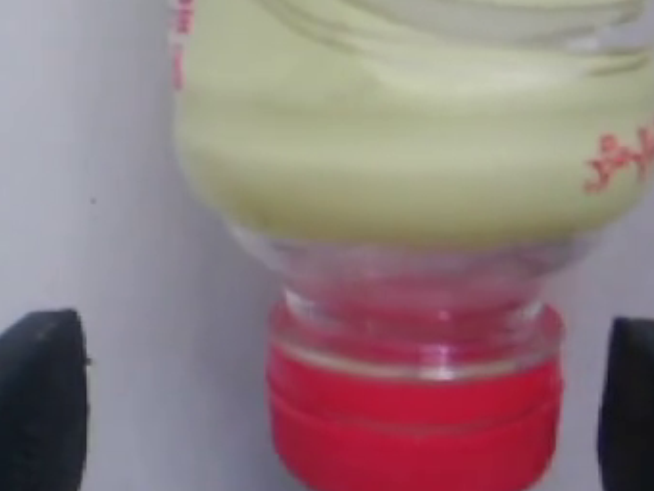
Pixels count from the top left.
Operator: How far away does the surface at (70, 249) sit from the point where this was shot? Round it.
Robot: The surface at (70, 249) appears at a camera distance of 17 cm.
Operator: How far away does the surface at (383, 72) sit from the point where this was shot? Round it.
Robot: The surface at (383, 72) appears at a camera distance of 9 cm.
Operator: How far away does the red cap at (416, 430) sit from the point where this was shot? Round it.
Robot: The red cap at (416, 430) appears at a camera distance of 11 cm.
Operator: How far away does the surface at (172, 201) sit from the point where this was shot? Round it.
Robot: The surface at (172, 201) appears at a camera distance of 17 cm.
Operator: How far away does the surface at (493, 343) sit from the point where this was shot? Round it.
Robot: The surface at (493, 343) appears at a camera distance of 11 cm.
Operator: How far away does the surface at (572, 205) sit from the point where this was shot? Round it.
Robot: The surface at (572, 205) appears at a camera distance of 10 cm.
